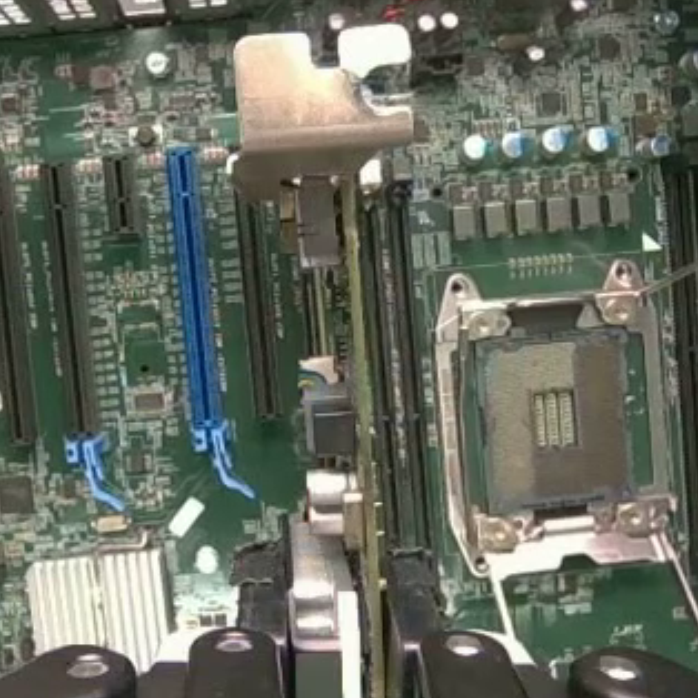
Looking at a transparency of this image from the side where it reads correctly, is the CPU socket to the right or left?
Right.
Is the green motherboard at 74,116 neither right of the centre nor in the exact middle of the photo?
Yes.
